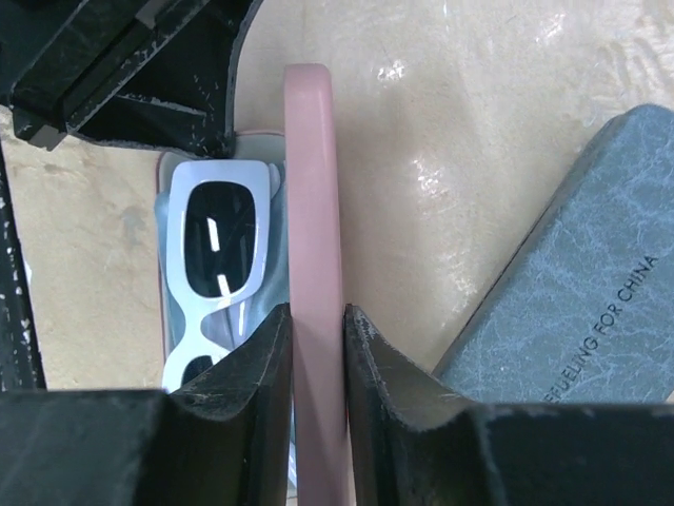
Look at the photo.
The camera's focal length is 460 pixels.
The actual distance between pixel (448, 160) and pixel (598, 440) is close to 19cm.
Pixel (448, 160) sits 21cm from the camera.
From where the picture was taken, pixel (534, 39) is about 21cm away.
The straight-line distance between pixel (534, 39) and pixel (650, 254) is 11cm.
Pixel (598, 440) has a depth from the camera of 3cm.
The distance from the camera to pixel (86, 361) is 23cm.
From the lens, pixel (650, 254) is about 16cm away.
